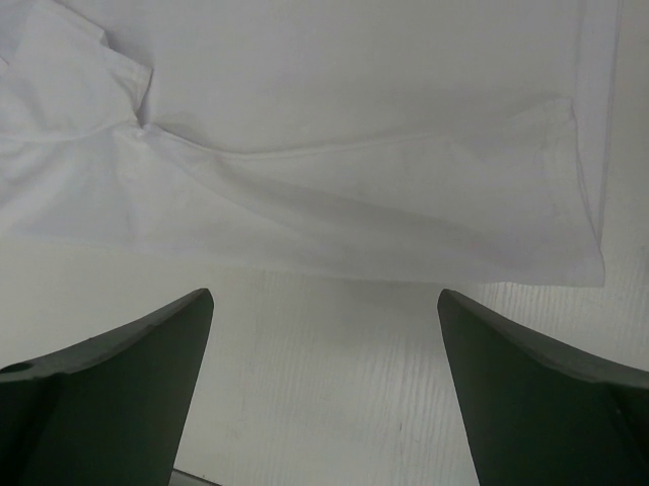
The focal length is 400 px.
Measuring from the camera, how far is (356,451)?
0.296 m

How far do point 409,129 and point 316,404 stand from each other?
217mm

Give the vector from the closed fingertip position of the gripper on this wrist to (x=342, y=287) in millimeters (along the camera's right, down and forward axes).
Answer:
(14, 11, 147)

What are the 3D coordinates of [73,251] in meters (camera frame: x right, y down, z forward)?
(-0.235, 0.003, 0.366)

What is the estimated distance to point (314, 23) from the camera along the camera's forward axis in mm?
299

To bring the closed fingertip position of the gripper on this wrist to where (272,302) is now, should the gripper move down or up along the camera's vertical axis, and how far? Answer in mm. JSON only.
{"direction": "down", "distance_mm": 25}

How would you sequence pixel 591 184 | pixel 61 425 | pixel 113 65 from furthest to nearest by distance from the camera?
pixel 113 65, pixel 591 184, pixel 61 425

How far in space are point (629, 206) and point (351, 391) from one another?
0.223 m

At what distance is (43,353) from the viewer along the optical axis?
14.94 inches

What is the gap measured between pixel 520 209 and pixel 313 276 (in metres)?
0.153

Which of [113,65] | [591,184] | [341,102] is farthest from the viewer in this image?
[113,65]

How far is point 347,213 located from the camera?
11.57 inches

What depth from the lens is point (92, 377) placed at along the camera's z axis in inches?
2.95

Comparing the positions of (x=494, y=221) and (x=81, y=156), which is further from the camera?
(x=81, y=156)

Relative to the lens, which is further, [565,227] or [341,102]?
[341,102]

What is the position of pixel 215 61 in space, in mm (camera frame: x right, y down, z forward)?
(-90, -153, 322)

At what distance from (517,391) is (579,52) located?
0.847 feet

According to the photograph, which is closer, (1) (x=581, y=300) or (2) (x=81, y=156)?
(1) (x=581, y=300)

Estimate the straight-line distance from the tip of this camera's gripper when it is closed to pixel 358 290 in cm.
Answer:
14.7

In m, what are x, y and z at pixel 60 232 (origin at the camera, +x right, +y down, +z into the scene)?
(-0.250, -0.015, 0.369)

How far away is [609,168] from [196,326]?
0.264m

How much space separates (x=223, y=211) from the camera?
0.322 m

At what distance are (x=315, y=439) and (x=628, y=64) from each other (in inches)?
13.18

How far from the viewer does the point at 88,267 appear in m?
0.362

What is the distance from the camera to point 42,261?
377mm

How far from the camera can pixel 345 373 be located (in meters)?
0.298

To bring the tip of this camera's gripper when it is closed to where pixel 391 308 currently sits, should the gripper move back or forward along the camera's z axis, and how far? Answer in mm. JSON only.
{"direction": "forward", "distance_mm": 138}
